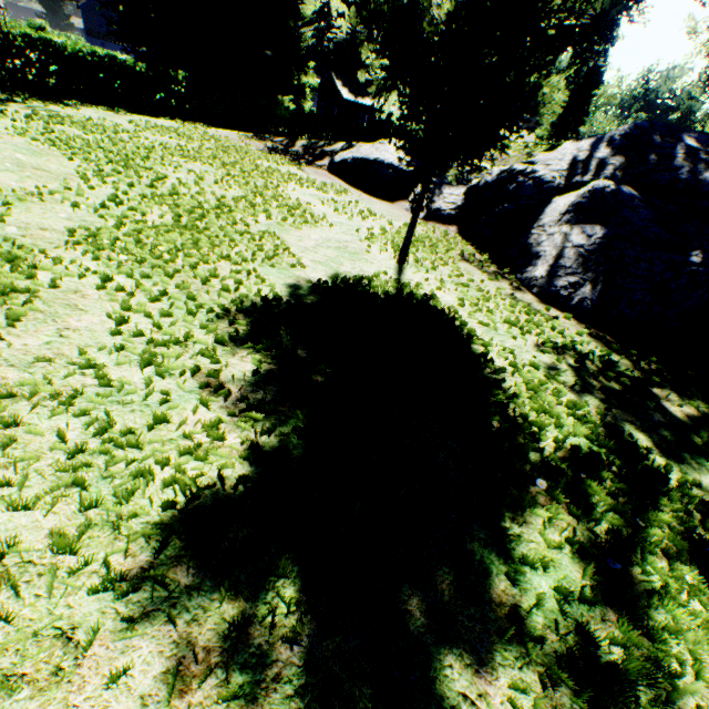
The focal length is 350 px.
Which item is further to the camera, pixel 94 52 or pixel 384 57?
pixel 94 52

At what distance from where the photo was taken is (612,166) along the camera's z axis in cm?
690

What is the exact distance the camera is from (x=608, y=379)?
404 centimetres

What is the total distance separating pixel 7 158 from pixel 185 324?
5.28 metres

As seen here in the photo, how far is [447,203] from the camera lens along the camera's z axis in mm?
8953

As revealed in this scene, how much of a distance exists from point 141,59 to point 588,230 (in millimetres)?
29653

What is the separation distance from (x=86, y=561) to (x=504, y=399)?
313 centimetres

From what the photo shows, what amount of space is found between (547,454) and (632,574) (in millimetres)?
872

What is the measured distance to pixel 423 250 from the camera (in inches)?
260

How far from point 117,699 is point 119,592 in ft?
1.18

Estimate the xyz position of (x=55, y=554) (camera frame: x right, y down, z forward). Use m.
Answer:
(-1.26, 0.84, 1.49)

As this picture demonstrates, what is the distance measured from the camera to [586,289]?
555 centimetres

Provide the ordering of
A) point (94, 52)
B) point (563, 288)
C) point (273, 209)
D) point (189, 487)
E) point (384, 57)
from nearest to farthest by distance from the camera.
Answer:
point (189, 487), point (384, 57), point (563, 288), point (273, 209), point (94, 52)

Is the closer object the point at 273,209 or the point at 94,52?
the point at 273,209

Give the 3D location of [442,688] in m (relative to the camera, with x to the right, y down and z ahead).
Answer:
(0.37, 1.39, 1.47)

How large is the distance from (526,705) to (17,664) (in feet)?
6.34

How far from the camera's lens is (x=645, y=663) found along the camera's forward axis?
1649mm

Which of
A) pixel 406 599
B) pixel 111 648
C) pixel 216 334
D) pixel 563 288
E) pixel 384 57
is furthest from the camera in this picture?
pixel 563 288

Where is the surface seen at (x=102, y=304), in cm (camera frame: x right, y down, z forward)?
(-221, -44, 310)

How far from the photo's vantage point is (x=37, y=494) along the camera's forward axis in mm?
1632

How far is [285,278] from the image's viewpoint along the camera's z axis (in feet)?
14.3

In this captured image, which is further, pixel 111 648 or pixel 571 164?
pixel 571 164

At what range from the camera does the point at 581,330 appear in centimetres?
496
